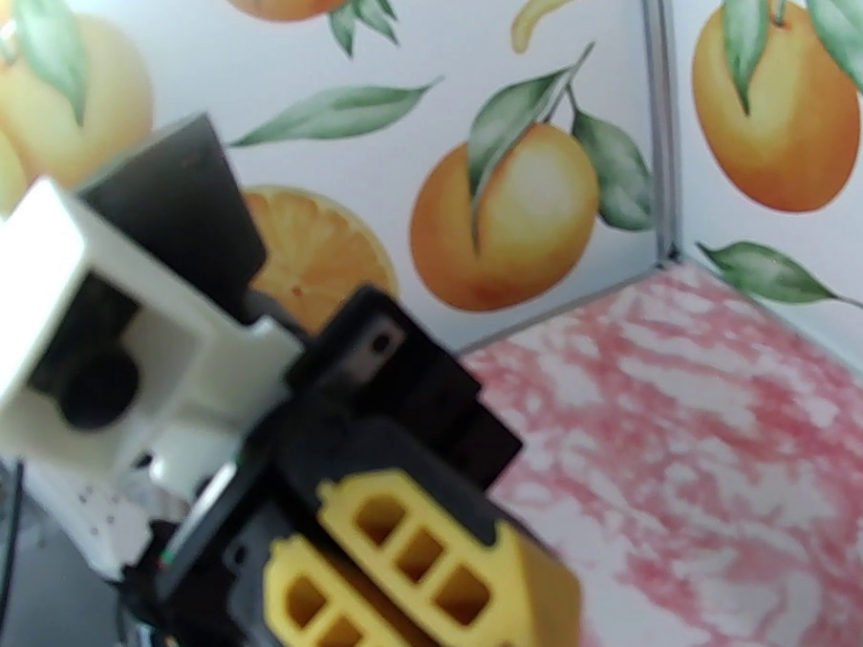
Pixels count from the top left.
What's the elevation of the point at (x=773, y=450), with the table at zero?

0.0 cm

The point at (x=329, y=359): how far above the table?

39.3 cm

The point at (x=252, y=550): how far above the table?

37.8 cm

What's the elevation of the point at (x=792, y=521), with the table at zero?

0.0 cm

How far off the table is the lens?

48.1 cm

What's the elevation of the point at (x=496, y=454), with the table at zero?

34.7 cm

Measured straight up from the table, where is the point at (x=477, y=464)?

34.9 cm

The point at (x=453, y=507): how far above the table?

38.7 cm

